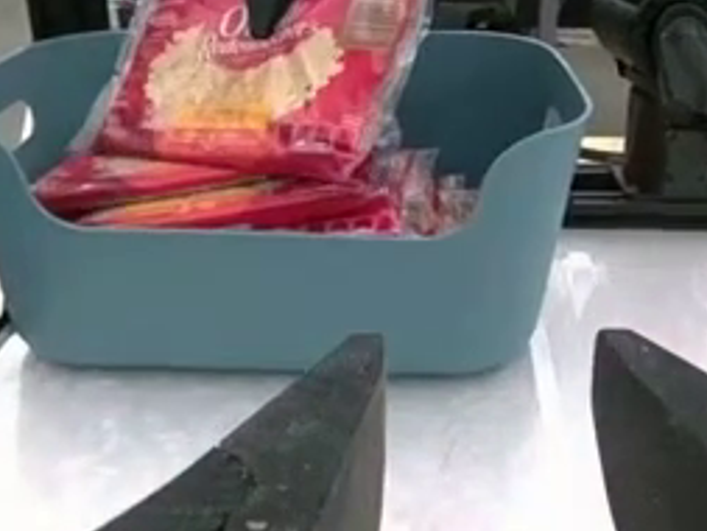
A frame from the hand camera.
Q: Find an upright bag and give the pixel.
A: (255, 57)
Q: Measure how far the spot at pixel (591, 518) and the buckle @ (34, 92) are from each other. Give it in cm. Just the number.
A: No buckle in this image.
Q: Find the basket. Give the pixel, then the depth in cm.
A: (269, 275), 36.0cm
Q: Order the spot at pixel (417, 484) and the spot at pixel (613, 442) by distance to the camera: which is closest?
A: spot at pixel (613, 442)
